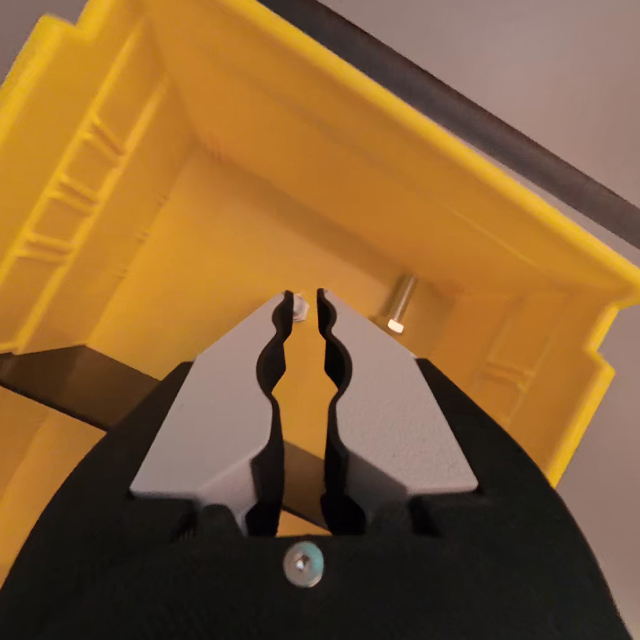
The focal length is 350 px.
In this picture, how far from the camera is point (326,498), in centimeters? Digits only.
16.3

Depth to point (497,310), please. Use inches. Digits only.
7.3

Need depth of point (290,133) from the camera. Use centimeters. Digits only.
14.3

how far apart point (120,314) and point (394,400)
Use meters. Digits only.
0.171

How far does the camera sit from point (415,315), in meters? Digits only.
0.220

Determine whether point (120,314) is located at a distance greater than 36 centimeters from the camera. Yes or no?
No.

